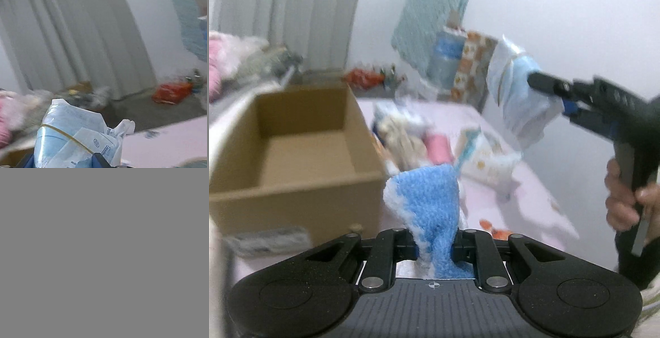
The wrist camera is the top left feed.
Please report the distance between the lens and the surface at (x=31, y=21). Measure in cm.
318.3
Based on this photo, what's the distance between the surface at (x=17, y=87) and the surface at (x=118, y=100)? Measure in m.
1.613
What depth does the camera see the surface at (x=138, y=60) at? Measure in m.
3.017
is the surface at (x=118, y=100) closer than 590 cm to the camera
yep
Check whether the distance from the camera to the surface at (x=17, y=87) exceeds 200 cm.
yep
